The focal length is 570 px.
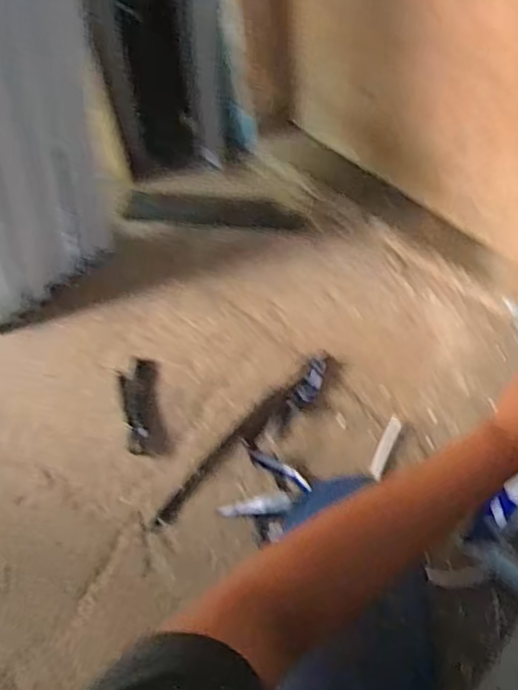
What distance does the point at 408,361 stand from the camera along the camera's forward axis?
3.268 ft

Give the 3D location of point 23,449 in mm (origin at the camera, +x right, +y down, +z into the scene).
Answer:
(-378, 175, 992)

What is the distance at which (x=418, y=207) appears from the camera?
1.143 metres

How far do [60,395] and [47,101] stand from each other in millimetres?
483

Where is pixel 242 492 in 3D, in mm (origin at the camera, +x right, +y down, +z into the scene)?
(-21, 231, 889)

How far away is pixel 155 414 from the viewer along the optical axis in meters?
0.991

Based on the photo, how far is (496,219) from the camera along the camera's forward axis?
0.978 metres

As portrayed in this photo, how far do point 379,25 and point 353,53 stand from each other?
9.1 cm

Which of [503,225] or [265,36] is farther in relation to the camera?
[265,36]

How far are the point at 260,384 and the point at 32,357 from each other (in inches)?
16.07

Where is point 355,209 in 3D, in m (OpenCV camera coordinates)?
(0.204, -0.277, 1.182)

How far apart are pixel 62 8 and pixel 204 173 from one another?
0.398 metres

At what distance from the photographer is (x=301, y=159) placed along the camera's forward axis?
1.257 metres

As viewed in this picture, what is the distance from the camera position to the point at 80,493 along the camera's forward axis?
3.085 feet

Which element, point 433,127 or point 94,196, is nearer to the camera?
point 433,127

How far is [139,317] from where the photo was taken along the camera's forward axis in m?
1.121

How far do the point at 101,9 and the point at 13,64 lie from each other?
0.222 meters

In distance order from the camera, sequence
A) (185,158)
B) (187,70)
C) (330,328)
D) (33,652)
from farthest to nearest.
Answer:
(185,158), (187,70), (330,328), (33,652)

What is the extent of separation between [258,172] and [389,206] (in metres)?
0.305

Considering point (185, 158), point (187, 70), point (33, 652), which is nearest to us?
point (33, 652)

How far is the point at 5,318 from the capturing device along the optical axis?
3.608ft

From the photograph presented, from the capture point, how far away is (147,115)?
1284 mm

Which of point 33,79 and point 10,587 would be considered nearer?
point 10,587
